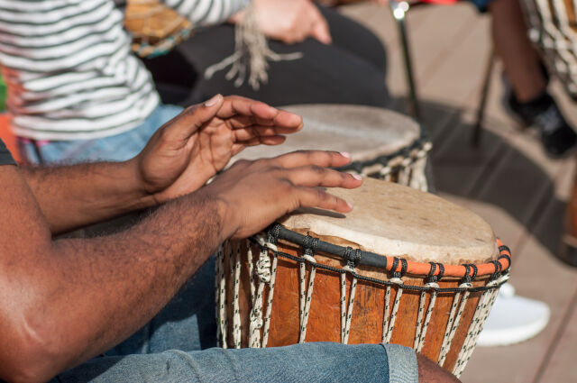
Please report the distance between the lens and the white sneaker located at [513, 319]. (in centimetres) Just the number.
178.4
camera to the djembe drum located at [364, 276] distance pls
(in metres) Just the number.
1.156
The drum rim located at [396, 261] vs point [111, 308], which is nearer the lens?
point [111, 308]
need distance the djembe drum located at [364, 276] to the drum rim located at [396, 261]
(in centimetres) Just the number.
3.9
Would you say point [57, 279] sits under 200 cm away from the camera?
Yes
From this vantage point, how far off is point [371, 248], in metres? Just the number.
1.151
